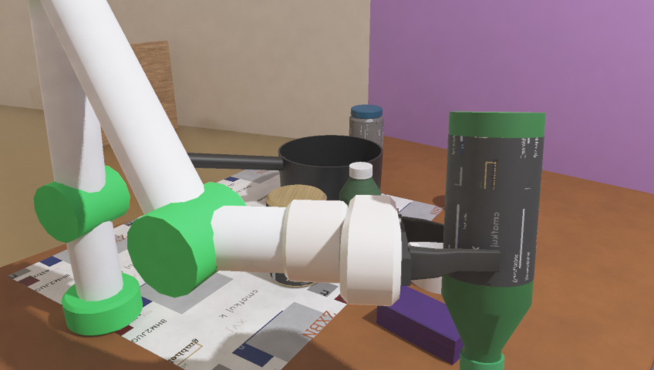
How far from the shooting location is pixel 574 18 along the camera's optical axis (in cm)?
90.2

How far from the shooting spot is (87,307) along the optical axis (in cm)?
53.8

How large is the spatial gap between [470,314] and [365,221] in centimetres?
9.7

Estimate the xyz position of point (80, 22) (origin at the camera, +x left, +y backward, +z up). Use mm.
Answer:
(188, -393, 124)

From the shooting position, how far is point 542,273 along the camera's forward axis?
2.166 feet

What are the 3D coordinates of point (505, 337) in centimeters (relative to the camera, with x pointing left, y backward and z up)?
(-11.9, -34.4, -10.2)

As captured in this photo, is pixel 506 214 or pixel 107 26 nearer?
pixel 506 214

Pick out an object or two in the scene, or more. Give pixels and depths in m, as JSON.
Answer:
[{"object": "block", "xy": [423, 324], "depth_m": 0.517}, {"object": "bottle", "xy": [492, 221], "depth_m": 0.320}]

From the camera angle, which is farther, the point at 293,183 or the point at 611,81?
the point at 611,81

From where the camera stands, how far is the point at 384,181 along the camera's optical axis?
3.159 feet

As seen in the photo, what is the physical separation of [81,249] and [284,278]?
0.751 feet

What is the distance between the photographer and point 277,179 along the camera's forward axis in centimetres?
97.6

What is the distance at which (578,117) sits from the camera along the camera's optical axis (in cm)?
94.4

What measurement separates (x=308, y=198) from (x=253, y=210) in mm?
255

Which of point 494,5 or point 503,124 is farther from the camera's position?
point 494,5

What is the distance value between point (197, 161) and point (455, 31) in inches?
24.19

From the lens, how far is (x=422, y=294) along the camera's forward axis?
563mm

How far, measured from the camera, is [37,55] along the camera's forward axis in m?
0.45
